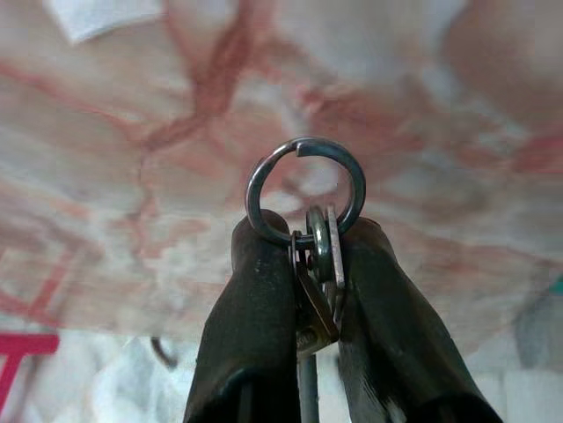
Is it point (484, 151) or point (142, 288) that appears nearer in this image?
point (484, 151)

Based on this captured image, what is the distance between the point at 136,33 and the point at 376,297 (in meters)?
0.101

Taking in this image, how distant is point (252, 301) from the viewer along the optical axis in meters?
0.065

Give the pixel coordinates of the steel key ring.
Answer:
(304, 189)

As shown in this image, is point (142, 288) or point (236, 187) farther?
point (142, 288)

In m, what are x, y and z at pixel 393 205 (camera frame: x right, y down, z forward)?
(0.053, -0.003, 0.169)

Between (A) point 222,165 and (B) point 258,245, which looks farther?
(A) point 222,165

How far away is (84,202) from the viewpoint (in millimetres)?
215

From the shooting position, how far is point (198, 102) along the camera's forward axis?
0.422 ft

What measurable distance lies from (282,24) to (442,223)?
127 millimetres

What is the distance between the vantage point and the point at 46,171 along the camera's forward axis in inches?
7.45

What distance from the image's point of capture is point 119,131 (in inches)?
5.91

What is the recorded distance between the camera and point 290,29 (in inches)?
3.87

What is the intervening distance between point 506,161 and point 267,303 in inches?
4.61

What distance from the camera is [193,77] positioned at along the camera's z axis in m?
0.119

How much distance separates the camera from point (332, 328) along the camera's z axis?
0.258 feet

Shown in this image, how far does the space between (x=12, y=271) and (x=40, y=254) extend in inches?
4.17

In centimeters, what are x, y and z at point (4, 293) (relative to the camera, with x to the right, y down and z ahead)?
(-37.9, 10.9, 48.2)
